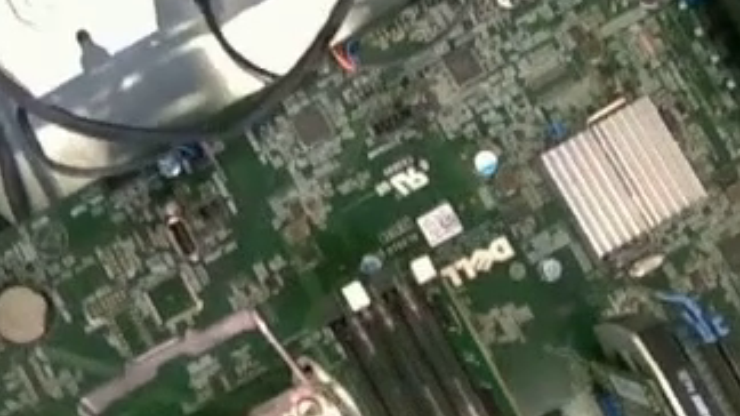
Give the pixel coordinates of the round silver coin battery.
(21,307)

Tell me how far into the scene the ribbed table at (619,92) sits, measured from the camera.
This photo doesn't show any ribbed table.

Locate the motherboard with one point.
(535,85)

